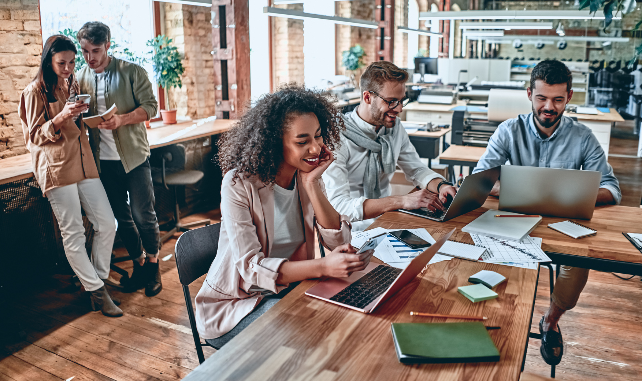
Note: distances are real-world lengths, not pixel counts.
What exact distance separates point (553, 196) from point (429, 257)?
97 centimetres

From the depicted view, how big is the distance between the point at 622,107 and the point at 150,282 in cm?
1263

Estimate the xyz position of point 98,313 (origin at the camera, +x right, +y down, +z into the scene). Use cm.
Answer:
(-133, 73, 302)

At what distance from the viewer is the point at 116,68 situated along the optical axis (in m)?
3.15

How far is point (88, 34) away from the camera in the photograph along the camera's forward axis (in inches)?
115

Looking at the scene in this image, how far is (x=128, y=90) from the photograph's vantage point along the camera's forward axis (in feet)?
10.4

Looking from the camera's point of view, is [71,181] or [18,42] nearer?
[71,181]

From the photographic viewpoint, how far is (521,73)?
9.93m

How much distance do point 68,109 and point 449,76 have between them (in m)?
7.54

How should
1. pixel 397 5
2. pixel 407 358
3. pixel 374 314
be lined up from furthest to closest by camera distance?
1. pixel 397 5
2. pixel 374 314
3. pixel 407 358

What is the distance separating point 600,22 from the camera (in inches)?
758

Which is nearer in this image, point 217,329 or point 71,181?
point 217,329

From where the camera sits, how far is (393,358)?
3.75 ft

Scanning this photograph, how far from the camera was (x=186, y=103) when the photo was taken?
205 inches

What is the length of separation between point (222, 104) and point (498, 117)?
109 inches

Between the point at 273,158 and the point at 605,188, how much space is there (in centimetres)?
164

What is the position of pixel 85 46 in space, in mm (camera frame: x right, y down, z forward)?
(-1375, -841, 2961)

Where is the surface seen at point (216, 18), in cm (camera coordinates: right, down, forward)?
(-104, -171, 503)

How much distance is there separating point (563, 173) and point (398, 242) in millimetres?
744

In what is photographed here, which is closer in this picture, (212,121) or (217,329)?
(217,329)

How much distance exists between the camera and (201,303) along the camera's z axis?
169 cm

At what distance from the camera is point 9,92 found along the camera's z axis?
11.1ft

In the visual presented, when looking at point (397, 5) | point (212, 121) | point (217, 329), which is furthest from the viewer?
point (397, 5)
